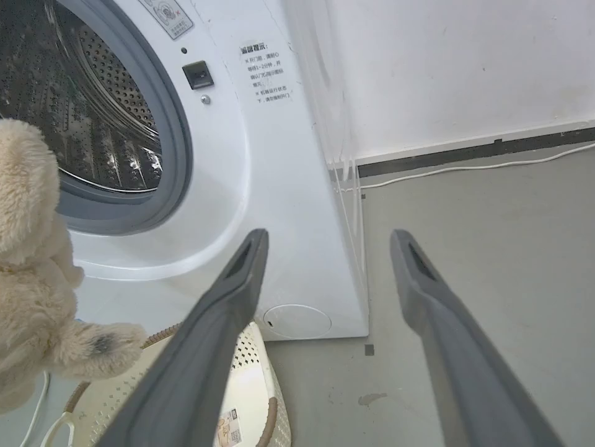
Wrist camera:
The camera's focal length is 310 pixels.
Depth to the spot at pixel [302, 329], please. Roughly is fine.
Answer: 53 cm
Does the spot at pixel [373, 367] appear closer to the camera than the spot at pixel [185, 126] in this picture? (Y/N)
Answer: N
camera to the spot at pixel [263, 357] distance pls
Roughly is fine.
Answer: 40 cm
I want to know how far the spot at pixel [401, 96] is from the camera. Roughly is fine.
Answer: 75 cm
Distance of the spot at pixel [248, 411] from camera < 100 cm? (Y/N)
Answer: Y
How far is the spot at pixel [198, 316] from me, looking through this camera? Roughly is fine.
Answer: 8 cm
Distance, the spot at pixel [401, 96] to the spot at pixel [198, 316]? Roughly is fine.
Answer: 81 cm
